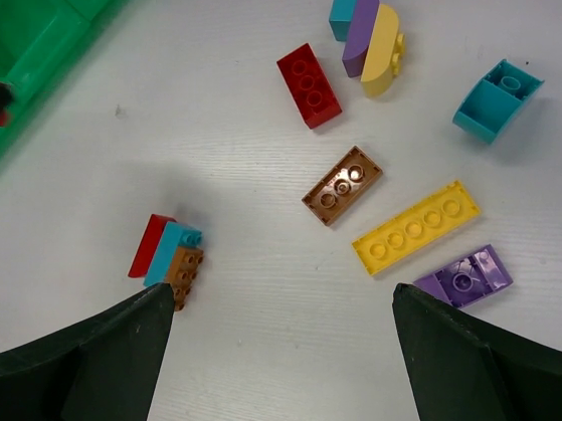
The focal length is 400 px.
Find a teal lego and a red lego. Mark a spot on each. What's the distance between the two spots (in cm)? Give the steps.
Teal lego: pixel (507, 87), depth ~ 25.9 cm
Red lego: pixel (303, 74), depth ~ 33.3 cm
Offset in the image plane ~ 13.6 cm
Depth offset = 33.3 - 25.9 = 7.4 cm
Distance = sqrt(offset in the image plane**2 + depth offset**2) = sqrt(13.6**2 + 7.4**2) = 15.5 cm
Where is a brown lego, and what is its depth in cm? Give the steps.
Location: (355, 173)
Edge pixels: (314, 213), (369, 158)
Size in pixels = sqrt((369 - 314)**2 + (213 - 158)**2) = 78 px
Real size ~ 6.4 cm
Distance from the camera = focal length * real size / size in pixels = 400 * 6.4 / 78 = 32.8 cm
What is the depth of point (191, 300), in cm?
37.5
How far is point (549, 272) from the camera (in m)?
0.279
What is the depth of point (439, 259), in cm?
30.5
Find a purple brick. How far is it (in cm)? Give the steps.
Location: (478, 275)
Edge pixels: (453, 261), (473, 302)
Size in pixels = sqrt((473 - 453)**2 + (302 - 261)**2) = 46 px
Real size ~ 3.1 cm
Distance from the camera = focal length * real size / size in pixels = 400 * 3.1 / 46 = 27.0 cm
